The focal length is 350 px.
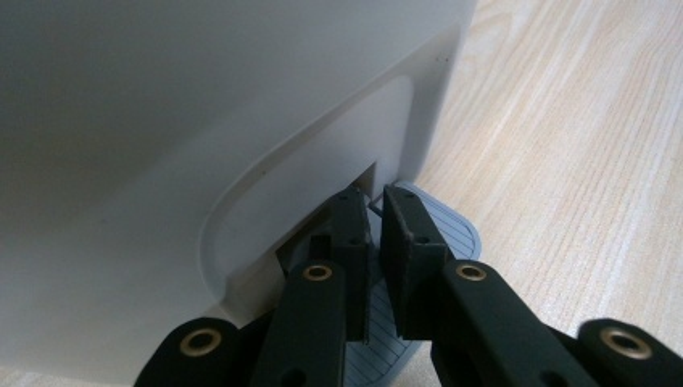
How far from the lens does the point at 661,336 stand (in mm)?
104

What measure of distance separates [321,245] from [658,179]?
142 mm

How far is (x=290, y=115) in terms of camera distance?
0.210 ft

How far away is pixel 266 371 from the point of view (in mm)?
48

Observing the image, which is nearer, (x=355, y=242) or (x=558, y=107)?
(x=355, y=242)

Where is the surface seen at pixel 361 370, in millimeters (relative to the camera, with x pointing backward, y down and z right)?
(-84, 42, 5)

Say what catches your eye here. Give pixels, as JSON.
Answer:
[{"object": "grey ribbed pedal", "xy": [450, 231]}]

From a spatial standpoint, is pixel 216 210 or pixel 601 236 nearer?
pixel 216 210

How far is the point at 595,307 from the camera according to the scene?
11.0 cm

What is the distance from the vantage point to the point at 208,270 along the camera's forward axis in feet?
0.241

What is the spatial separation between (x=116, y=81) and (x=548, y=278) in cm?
12.9

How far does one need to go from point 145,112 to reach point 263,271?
0.055 meters

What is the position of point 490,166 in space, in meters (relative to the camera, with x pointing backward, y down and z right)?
(-0.146, -0.011, 0.062)

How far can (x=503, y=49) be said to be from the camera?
7.64 inches

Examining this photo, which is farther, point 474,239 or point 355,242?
point 474,239

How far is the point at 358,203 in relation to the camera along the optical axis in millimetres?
92

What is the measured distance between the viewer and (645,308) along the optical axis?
109 millimetres

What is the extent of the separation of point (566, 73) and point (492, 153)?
0.245ft
